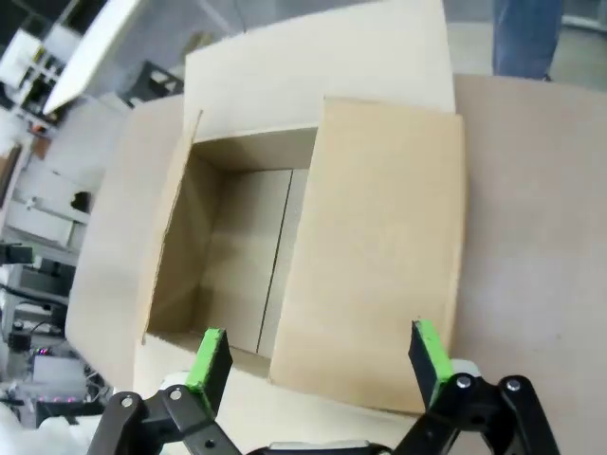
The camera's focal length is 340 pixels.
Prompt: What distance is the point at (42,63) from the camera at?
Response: About 324.6 centimetres

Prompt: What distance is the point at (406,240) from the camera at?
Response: About 24.0 centimetres

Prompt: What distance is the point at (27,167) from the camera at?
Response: About 347.6 centimetres

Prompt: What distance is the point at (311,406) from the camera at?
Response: About 25.5 centimetres

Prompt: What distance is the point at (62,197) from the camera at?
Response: About 251.5 centimetres

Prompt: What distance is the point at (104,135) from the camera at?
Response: About 240.4 centimetres

